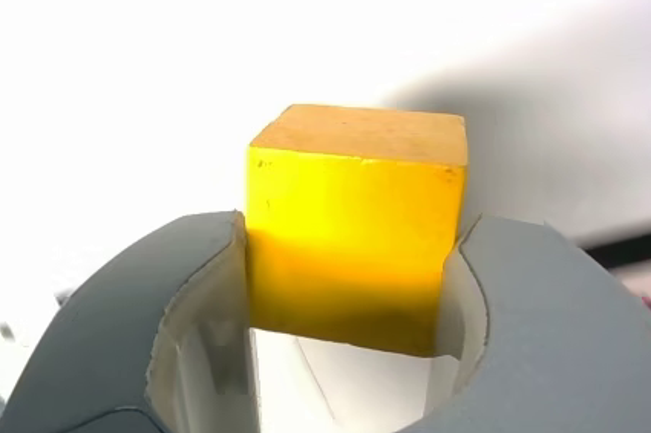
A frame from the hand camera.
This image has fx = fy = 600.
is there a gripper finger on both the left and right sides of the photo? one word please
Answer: yes
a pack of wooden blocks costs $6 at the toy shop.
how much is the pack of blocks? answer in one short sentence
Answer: the pack of blocks costs $6.
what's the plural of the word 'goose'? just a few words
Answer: it's 'geese'
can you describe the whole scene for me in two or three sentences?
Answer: a yellow block with a paler, orange-tan top sits between two grey gripper fingers. the background is mostly bright white, with a soft grey shadow at the upper right. there's also a blurry dark band near the right edge.
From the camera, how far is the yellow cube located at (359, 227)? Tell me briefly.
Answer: Measured from the camera, the yellow cube located at (359, 227) is 107 millimetres away.
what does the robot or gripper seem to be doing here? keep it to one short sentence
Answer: it seems to be gripping a block between its two fingers.
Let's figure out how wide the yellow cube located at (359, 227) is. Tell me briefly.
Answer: The real-world width of the yellow cube located at (359, 227) is close to 38 millimetres.
